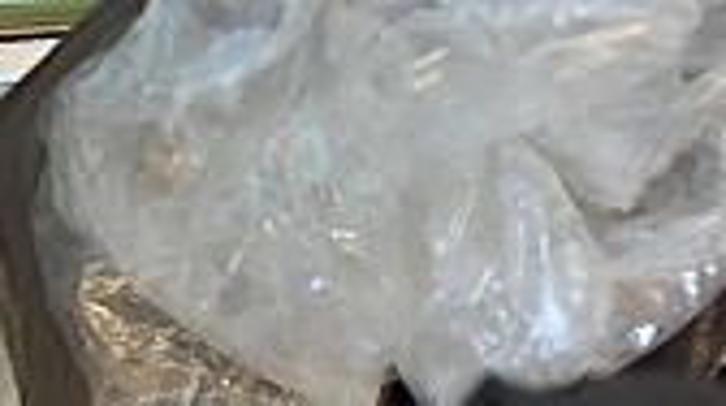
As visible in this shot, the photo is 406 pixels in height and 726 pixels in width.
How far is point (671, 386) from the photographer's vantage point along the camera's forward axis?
0.060 m

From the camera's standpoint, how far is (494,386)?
0.081 meters
